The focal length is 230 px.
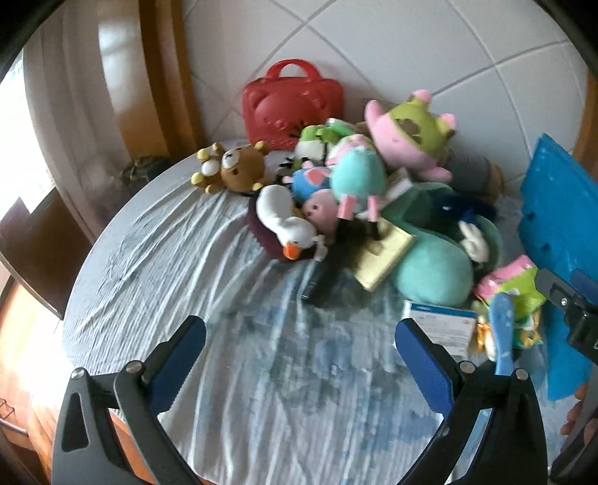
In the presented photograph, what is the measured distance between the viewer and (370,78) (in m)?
0.53

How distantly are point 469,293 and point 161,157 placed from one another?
3.492ft

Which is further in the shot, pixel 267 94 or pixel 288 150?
pixel 288 150

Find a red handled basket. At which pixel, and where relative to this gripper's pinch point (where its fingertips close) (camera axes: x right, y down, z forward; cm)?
(293, 106), offset (-1.2, -42.9, 39.8)

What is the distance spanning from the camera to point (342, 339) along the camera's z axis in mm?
310

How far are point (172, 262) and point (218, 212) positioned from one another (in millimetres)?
156

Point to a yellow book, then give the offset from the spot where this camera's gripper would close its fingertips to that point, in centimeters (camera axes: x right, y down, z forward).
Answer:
(385, 257), offset (12.5, -2.8, 18.3)

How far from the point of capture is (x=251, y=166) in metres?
0.49

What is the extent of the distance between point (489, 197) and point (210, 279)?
747mm

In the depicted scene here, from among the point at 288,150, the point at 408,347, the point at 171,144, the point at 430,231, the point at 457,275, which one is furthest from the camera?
the point at 171,144

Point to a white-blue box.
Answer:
(443, 325)

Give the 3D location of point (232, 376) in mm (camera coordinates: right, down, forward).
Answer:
(-90, 169, 276)

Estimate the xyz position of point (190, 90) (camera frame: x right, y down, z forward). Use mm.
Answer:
(-400, -609, 627)

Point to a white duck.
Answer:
[288, 224]

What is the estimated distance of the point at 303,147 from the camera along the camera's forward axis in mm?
518

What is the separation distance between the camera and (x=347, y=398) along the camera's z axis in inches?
10.02

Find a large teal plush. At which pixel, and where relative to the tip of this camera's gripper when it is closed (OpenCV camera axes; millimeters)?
[434, 269], offset (190, -13, 153)

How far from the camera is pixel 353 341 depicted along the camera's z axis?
12.08 inches

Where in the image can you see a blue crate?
(564, 239)

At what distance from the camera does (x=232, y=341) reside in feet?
1.01

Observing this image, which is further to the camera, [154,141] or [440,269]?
[154,141]

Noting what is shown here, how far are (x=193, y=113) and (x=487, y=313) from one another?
1030mm

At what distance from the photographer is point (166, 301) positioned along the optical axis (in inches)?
13.78
